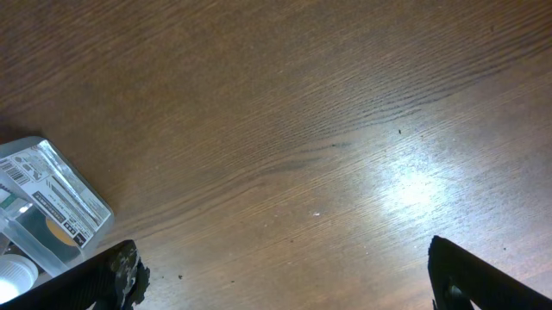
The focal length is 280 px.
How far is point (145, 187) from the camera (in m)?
0.289
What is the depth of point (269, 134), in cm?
27.7
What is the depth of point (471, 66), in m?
0.265
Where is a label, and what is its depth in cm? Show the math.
Location: (35, 167)
Opposite edges: (20, 151), (97, 230)
Apparent size = √((97 − 20)² + (230 − 151)²) = 110 px
Actual size ≈ 8.9 cm
Distance from the camera = focal length × actual size / apparent size = 280 × 8.9 / 110 = 22.7 cm
